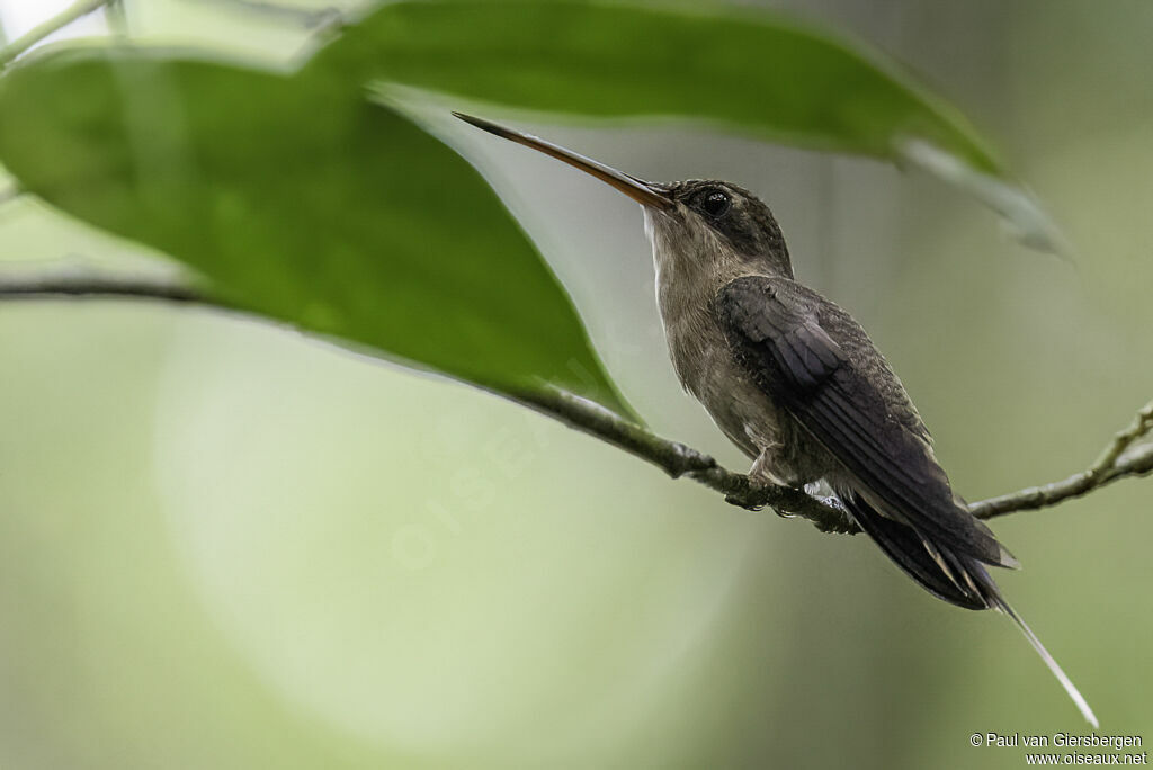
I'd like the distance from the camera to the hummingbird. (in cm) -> Approximately 21.0 cm.
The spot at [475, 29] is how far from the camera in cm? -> Approximately 13.2 cm.
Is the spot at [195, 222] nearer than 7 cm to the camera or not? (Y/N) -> N.
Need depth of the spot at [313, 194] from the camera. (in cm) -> Approximately 12.9 cm.
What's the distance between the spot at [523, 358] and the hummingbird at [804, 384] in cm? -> Approximately 9.3 cm.
